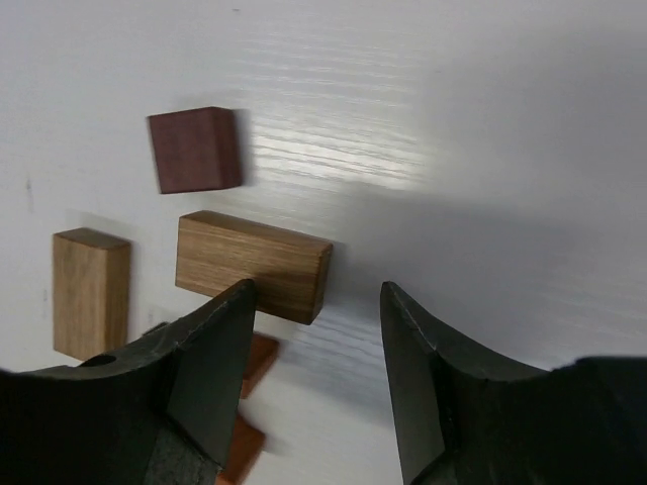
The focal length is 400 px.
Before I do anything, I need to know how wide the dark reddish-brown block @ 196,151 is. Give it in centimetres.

3.2 centimetres

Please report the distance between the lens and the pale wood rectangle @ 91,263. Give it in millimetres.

169 millimetres

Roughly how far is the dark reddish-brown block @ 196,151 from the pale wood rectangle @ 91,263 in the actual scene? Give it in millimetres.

73 millimetres

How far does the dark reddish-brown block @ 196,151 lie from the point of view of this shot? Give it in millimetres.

145 millimetres

